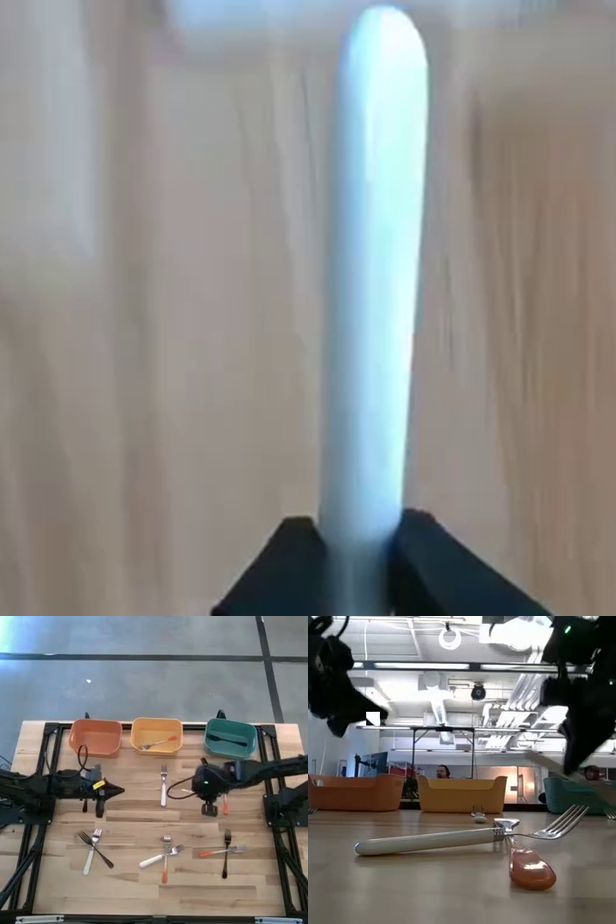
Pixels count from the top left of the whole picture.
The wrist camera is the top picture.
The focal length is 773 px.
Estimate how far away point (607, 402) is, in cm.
18.1
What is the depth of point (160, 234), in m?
0.18
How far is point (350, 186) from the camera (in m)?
0.09
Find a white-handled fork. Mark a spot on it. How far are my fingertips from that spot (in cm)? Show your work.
Where the fingertips would meet: at (351, 549), depth: about 10.9 cm
White-handled fork: at (369, 275), depth: about 8.9 cm
Forward = object depth - fingertip depth = 8.9 - 10.9 = -2.0 cm
Right of the fingertips: about 0.0 cm
Down from the fingertips: about -3.5 cm
Distance = sqrt(forward^2 + right^2 + down^2) = sqrt((-2.0)^2 + 0.0^2 + (-3.5)^2) = 4.0 cm
